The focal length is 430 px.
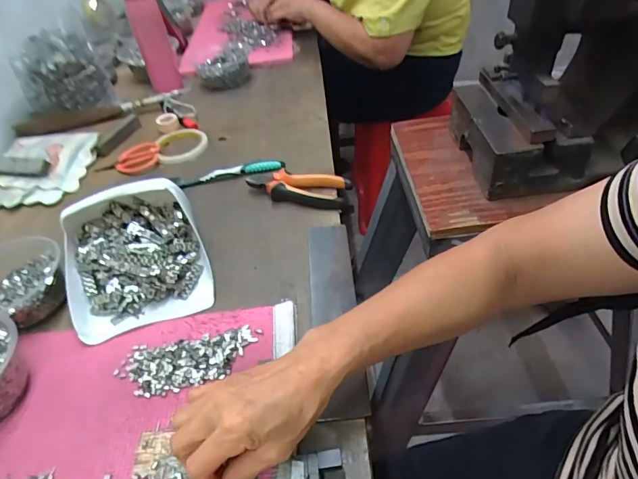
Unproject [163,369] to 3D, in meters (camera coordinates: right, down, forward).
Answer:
(-0.151, 0.125, 0.413)

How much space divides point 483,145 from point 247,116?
428 millimetres

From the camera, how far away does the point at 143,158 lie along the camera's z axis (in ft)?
2.38

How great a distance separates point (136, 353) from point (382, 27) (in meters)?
0.86

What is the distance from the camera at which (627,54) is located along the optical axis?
53.1cm

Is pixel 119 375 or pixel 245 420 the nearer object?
pixel 245 420

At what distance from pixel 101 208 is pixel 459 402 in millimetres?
936

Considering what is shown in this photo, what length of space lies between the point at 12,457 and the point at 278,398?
0.845 ft

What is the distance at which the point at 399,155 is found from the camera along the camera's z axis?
2.464 feet

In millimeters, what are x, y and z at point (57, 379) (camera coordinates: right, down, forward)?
(-260, 139, 425)

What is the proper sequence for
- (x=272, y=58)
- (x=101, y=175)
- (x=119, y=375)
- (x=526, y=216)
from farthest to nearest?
(x=272, y=58), (x=101, y=175), (x=119, y=375), (x=526, y=216)

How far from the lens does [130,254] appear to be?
0.49 metres

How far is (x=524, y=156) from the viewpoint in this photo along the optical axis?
0.56m

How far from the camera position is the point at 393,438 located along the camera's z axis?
885 mm

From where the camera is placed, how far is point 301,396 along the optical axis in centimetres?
31.3

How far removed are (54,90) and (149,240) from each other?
511 mm

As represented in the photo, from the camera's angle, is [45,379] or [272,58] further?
[272,58]

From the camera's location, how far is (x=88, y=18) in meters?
1.09

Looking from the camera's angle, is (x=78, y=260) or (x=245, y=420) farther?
(x=78, y=260)

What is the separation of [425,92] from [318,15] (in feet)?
1.67

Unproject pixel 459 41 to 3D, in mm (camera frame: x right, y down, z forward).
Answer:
(376, -527, 1136)

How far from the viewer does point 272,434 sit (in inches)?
11.93

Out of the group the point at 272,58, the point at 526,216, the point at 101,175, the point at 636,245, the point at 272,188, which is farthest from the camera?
the point at 272,58
